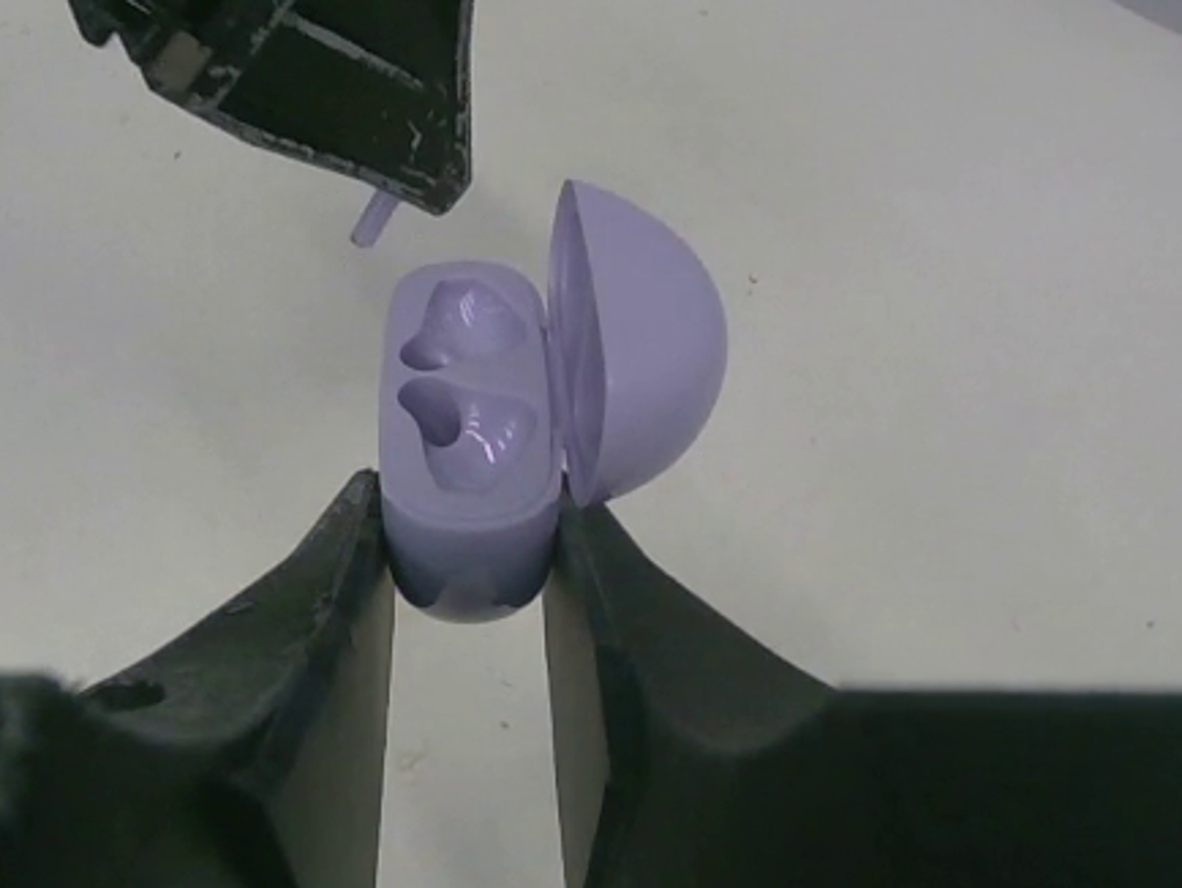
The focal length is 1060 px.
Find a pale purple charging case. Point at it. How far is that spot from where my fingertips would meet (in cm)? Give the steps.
Where the fingertips would meet: pixel (473, 498), depth ≈ 14.9 cm
Pale purple charging case: pixel (513, 399), depth ≈ 12.2 cm
Ahead = object depth - fingertip depth = 12.2 - 14.9 = -2.7 cm
Right of the fingertips ≈ 0.5 cm
Down from the fingertips ≈ -1.5 cm
Distance = √(ahead² + right² + down²) = √((-2.7)² + 0.5² + (-1.5)²) = 3.1 cm
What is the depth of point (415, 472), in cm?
11.7
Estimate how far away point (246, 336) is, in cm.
37.6
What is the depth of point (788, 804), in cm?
4.5
